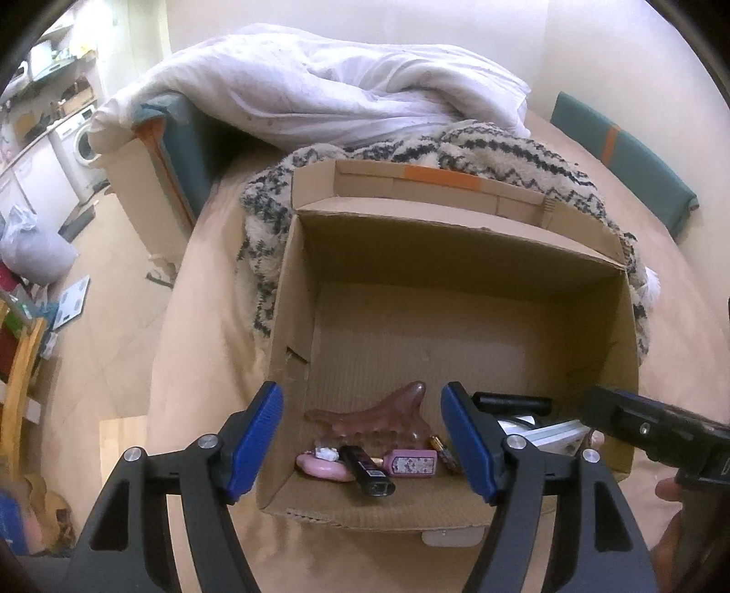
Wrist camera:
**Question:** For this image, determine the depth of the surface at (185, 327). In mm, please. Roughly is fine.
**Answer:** about 285 millimeters

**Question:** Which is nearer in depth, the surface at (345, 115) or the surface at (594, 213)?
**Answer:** the surface at (594, 213)

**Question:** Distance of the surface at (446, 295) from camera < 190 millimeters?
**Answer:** no

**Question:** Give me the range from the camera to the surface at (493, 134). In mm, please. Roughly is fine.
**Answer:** about 365 millimeters

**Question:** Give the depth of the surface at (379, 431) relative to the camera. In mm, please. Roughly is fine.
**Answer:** about 224 millimeters

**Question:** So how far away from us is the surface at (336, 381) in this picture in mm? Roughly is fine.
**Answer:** about 240 millimeters

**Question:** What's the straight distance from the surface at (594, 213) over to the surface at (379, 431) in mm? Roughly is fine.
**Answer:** about 431 millimeters

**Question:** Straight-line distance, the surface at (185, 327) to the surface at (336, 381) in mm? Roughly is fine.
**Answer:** about 195 millimeters

